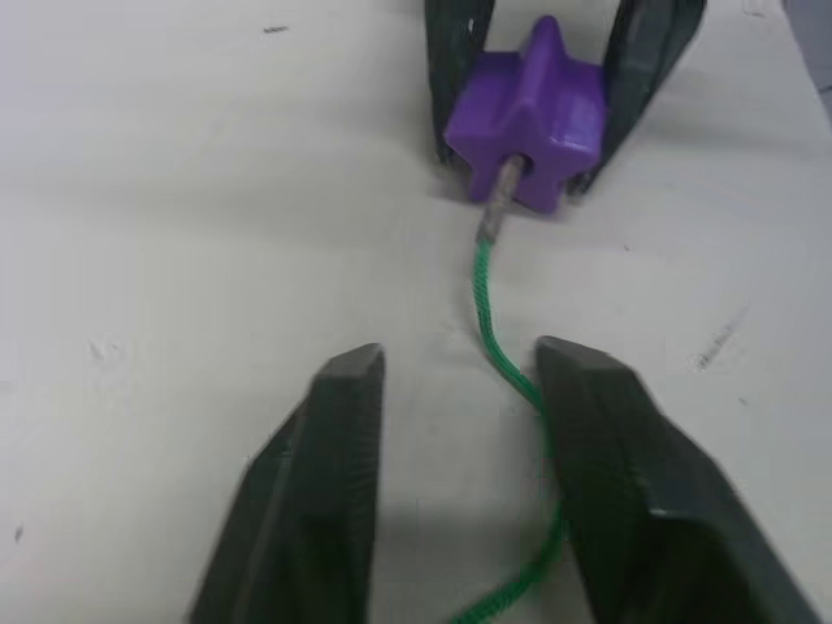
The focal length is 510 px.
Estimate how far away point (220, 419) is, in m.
0.10
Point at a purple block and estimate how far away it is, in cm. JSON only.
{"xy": [529, 103], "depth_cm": 9.9}
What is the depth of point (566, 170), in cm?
10.9
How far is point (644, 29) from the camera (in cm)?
10.7
